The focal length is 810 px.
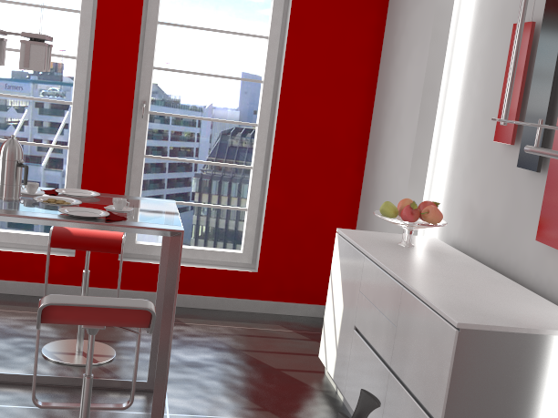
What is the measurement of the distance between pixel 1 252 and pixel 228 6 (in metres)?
2.31

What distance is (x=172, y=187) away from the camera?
19.0 ft

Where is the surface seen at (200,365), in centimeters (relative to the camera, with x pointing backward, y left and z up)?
(-466, 46, -91)

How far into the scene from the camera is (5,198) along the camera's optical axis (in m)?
3.54

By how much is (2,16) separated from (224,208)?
1995 millimetres

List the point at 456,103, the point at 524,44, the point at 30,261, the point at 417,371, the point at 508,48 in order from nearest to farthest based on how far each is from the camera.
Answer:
the point at 417,371 < the point at 524,44 < the point at 508,48 < the point at 456,103 < the point at 30,261

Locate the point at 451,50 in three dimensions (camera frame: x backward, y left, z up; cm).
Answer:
(-502, -107, 98)

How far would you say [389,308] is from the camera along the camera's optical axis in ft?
12.0

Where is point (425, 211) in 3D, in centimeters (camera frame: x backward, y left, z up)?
(-427, -77, -1)

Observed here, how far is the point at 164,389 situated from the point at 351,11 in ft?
10.6

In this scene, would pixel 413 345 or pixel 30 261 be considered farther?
pixel 30 261

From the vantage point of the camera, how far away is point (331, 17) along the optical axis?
223 inches

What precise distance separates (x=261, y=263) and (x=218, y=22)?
174cm

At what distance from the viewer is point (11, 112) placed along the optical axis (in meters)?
5.51

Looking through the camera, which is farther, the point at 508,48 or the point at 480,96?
the point at 480,96

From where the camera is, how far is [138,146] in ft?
18.6

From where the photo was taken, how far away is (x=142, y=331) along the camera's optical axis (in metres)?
5.15

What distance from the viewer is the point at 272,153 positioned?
5759mm

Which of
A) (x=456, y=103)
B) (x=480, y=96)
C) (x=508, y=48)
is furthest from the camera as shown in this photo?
(x=456, y=103)

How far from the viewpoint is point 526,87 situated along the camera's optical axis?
4.04 meters

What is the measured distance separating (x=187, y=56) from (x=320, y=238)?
1.61m

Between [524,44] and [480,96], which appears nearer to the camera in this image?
[524,44]

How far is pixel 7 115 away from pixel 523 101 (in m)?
3.40
